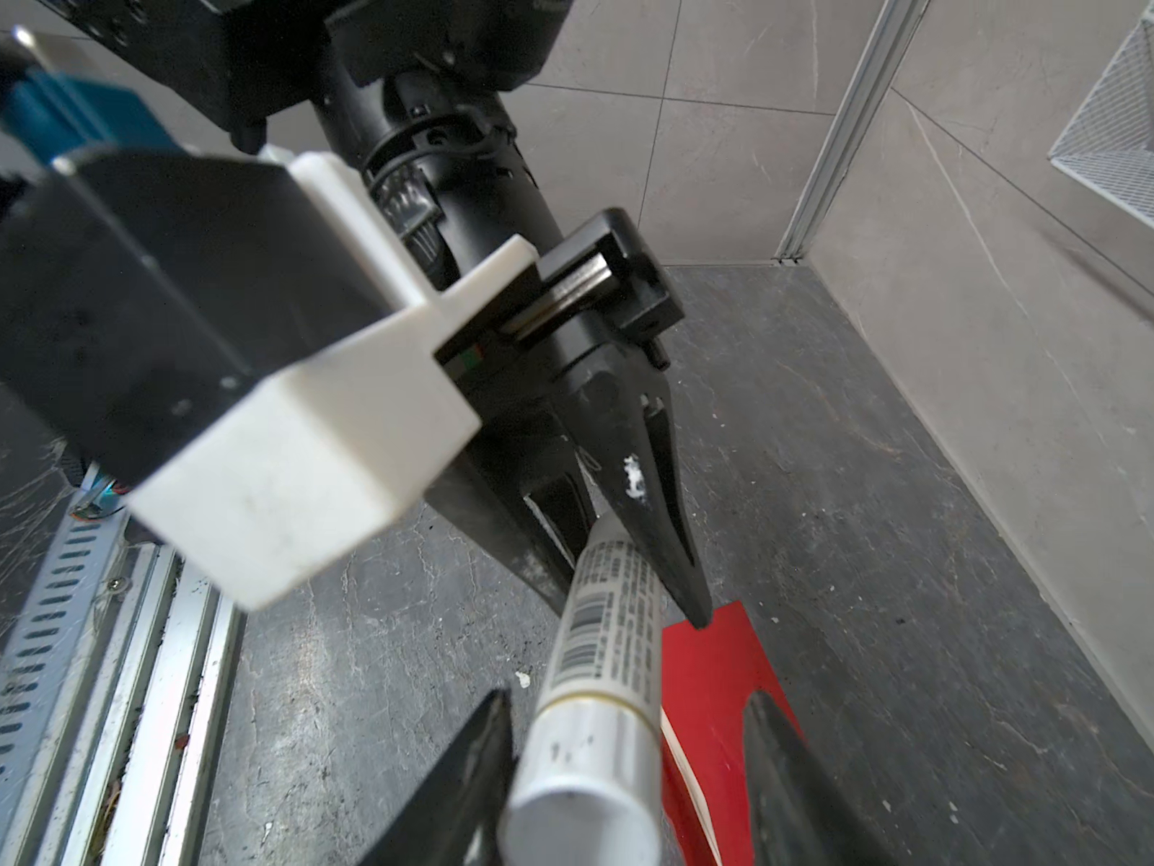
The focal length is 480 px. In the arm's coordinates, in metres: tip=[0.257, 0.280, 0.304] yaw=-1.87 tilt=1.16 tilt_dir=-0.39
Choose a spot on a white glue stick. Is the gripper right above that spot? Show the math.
White glue stick: at (580, 816)
Where the gripper would land: (624, 710)
Error right in the picture ≈ -0.010 m
Error up in the picture ≈ -0.016 m
Picture right, in the arm's axes = (cos(yaw), sin(yaw)) = (cos(-1.87), sin(-1.87)) = (-0.295, -0.956)
Picture up, in the arm's axes = (-sin(yaw), cos(yaw)) = (0.956, -0.295)
Move = error right × picture right + error up × picture up = -0.010 × (-0.295, -0.956) + (-0.016) × (0.956, -0.295) = (-0.012, 0.014) m
Target = tip + move = (0.257, 0.280) + (-0.012, 0.014) = (0.245, 0.294) m
Distance to move = √((-0.012)² + 0.014²) = 0.018 m
Lined up (within 0.02 m)? 0.018 < 0.02, so yes
